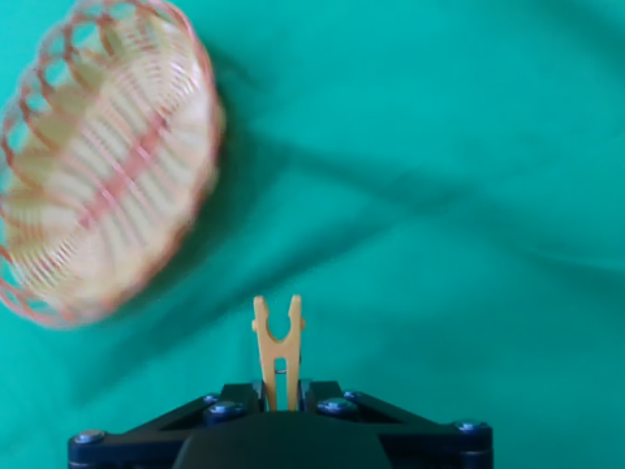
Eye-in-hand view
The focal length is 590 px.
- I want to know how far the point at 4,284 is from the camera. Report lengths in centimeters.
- 37.4 centimeters
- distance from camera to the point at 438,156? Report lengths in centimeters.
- 27.6 centimeters
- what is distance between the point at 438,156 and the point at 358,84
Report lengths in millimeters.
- 55 millimeters
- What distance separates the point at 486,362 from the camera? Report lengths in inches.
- 10.7 inches
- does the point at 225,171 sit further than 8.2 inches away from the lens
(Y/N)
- Y
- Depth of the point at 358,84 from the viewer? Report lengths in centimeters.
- 29.3 centimeters
